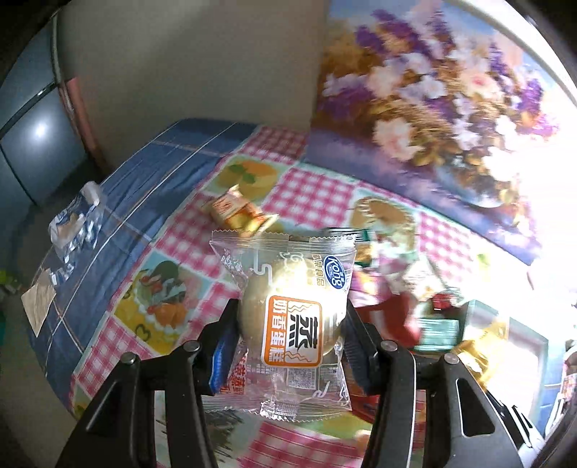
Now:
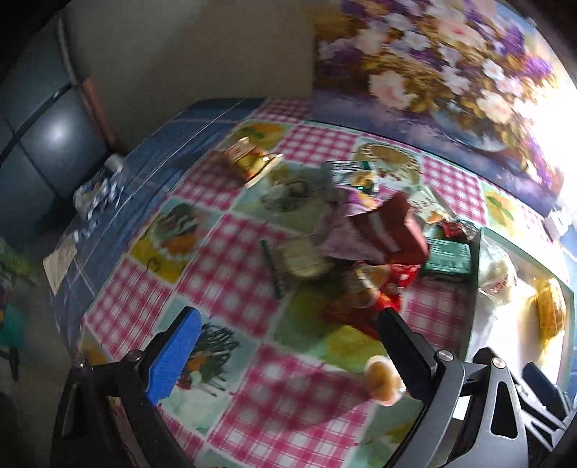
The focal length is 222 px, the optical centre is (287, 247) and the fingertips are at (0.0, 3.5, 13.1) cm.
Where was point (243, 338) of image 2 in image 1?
[245, 416]
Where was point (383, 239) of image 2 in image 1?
[383, 335]
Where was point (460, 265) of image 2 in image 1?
[447, 341]
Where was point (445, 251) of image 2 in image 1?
[435, 330]
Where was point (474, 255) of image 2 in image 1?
[460, 328]
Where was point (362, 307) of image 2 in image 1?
[358, 398]
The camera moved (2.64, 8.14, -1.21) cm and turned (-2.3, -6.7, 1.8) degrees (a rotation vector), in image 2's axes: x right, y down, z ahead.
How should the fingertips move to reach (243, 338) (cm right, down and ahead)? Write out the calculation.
In image 1: (245, 416)
Lens distortion: too large to triangulate
Estimated depth ~ 20.4 cm
Right of the camera ~ -4.4 cm
Down from the camera ~ 9.1 cm
Offset = (right, down, depth) - fingertips = (-4.4, 9.1, 20.4) - (0.0, 3.5, 13.1) = (-4.4, 5.6, 7.3) cm
Between the fingers? no
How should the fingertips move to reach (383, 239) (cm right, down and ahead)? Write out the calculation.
In image 1: (383, 335)
Lens distortion: too large to triangulate
Estimated depth ~ 19.2 cm
Right of the camera ~ 8.9 cm
Down from the camera ~ -0.7 cm
Offset = (right, down, depth) - fingertips = (8.9, -0.7, 19.2) - (0.0, 3.5, 13.1) = (8.9, -4.2, 6.1) cm
Between the fingers? no
